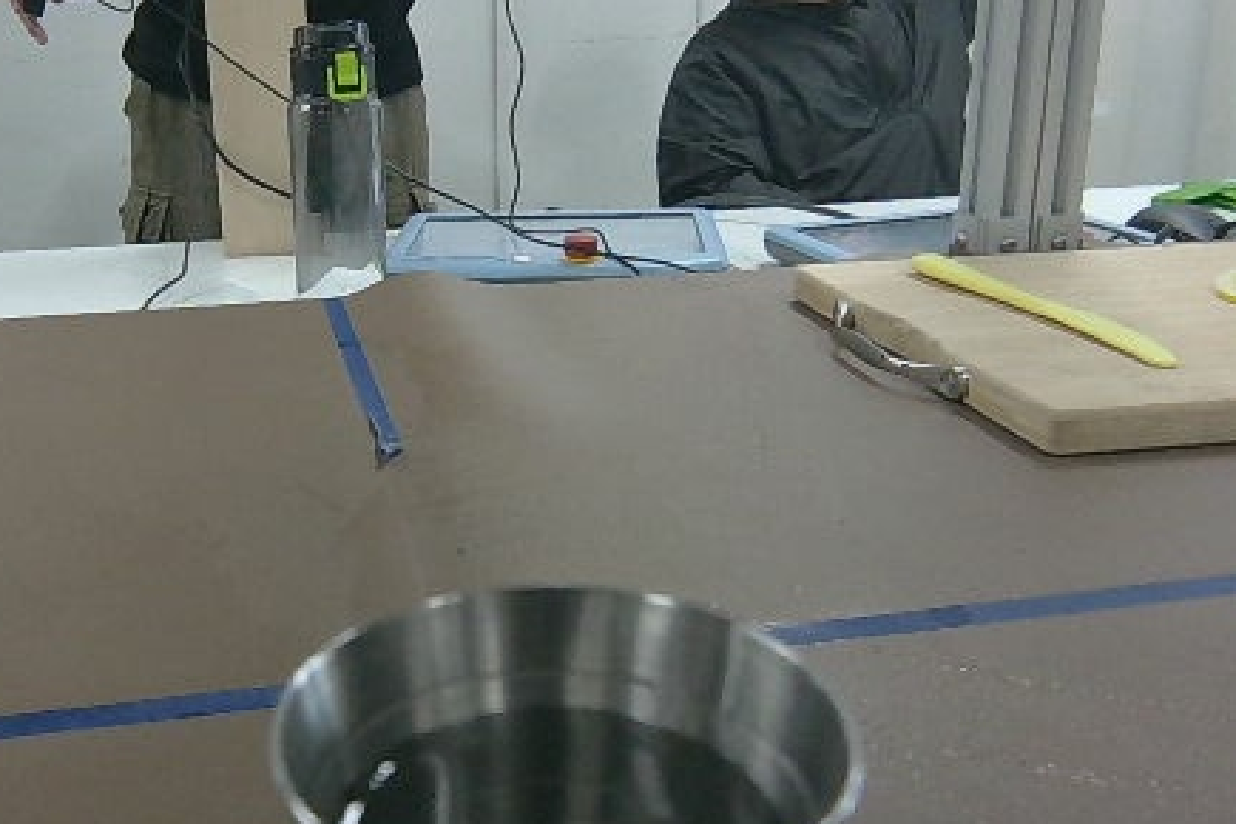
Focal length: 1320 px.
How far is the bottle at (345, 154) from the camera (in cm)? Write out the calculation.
True size ≈ 6.4 cm
Edge pixels: (290, 158), (378, 153)
Size in the image = √((378 - 290)² + (158 - 153)²) = 88 px
Depth = focal length · true size / size in the image = 1320 · 6.4 / 88 = 96.0 cm
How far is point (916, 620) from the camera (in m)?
0.364
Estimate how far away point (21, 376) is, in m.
0.597
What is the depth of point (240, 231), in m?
1.311
